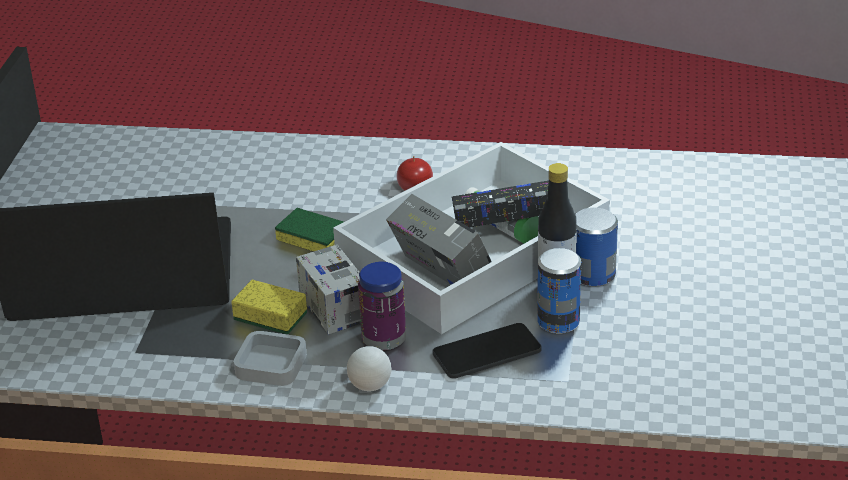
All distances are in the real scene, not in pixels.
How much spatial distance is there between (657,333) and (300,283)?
57.2cm

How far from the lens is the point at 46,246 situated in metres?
2.523

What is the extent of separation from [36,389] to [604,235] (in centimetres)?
90.8

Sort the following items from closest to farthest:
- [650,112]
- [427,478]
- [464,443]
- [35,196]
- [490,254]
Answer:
[427,478] → [490,254] → [35,196] → [464,443] → [650,112]

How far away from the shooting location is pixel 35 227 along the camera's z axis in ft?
8.190

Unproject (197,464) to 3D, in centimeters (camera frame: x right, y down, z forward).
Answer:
(-30.1, 29.9, 217.7)

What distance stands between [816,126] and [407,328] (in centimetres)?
238.9

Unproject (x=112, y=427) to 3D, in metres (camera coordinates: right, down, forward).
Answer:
(-0.697, 0.420, 3.663)

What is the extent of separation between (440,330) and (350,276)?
164mm

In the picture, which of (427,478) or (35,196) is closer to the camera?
(427,478)

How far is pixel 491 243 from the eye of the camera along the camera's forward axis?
108.17 inches

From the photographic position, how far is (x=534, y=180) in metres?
2.833

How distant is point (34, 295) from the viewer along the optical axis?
8.486ft

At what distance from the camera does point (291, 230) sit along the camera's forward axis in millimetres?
2757

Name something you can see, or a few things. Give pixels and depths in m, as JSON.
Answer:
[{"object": "laptop", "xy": [113, 256], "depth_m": 2.548}, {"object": "ball", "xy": [369, 368], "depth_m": 2.406}]

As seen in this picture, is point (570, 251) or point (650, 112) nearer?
point (570, 251)

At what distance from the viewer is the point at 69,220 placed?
8.180ft

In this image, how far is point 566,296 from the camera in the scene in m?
2.500
